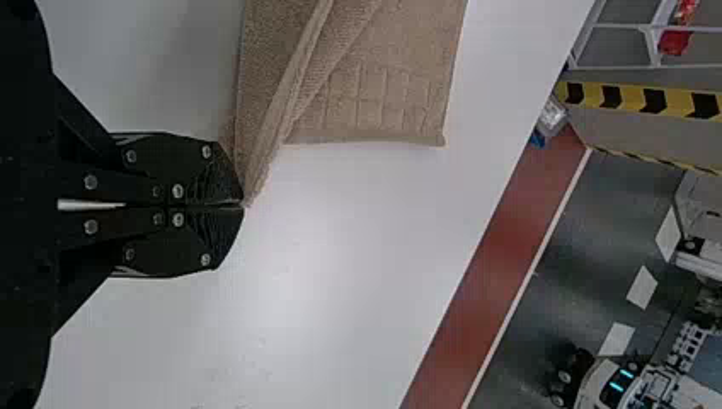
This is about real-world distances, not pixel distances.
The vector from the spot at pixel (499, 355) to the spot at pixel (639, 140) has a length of 182.0 centimetres.
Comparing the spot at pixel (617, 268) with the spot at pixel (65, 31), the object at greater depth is the spot at pixel (617, 268).
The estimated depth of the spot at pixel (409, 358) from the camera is 50.7 centimetres.
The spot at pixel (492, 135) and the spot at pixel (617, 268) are 495.0 centimetres apart.
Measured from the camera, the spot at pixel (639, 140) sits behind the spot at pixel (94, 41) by 196.8 centimetres.
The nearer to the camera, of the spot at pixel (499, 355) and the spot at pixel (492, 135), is the spot at pixel (492, 135).
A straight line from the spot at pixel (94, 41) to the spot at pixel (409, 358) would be 47.8 centimetres long.
